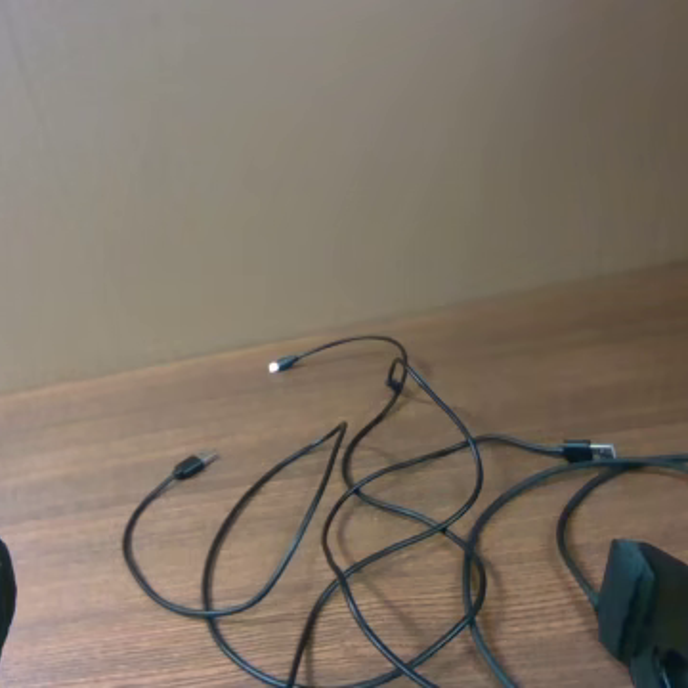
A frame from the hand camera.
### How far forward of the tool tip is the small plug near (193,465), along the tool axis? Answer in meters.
0.310

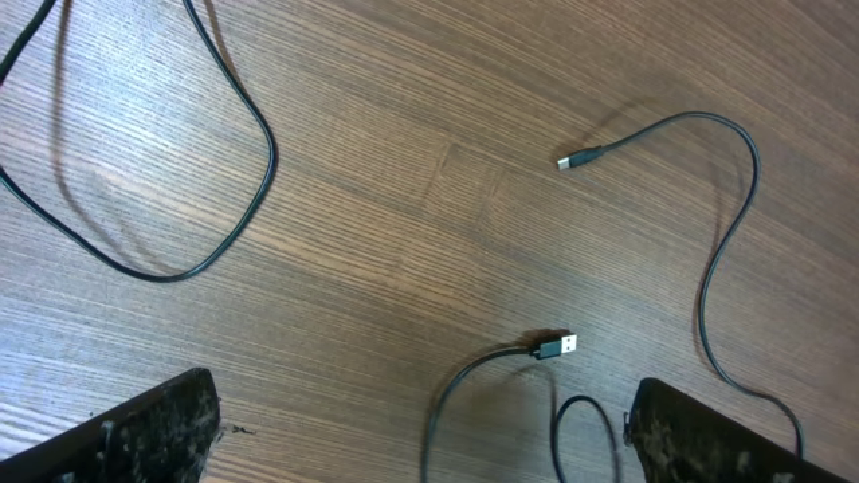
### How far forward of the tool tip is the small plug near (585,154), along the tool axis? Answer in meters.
0.200

